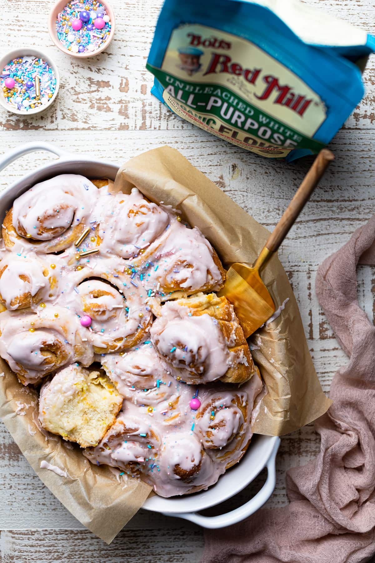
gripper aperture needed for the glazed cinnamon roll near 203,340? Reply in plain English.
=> Maybe 9.3 centimetres.
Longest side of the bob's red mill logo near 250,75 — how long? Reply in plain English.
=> close to 13.6 centimetres
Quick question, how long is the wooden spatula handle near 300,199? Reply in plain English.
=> 10.9 centimetres, roughly.
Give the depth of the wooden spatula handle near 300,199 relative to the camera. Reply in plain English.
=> Roughly 70.1 centimetres from the viewpoint.
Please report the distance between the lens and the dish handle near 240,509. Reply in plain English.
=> 78.3 centimetres or so.
